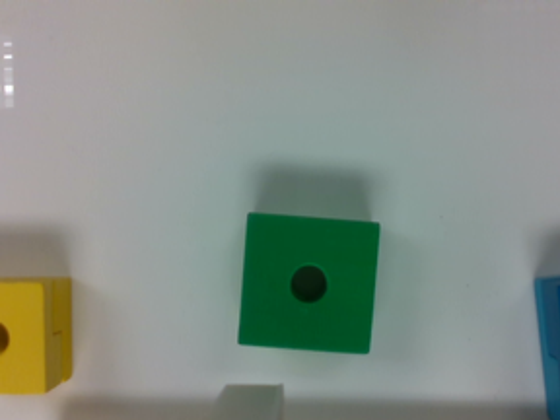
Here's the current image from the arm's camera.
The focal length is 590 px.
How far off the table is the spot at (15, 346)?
2.8 cm.
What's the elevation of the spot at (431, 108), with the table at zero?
0.0 cm.
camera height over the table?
29.5 cm.
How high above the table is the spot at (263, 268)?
2.9 cm.
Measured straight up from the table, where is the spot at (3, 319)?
2.8 cm.
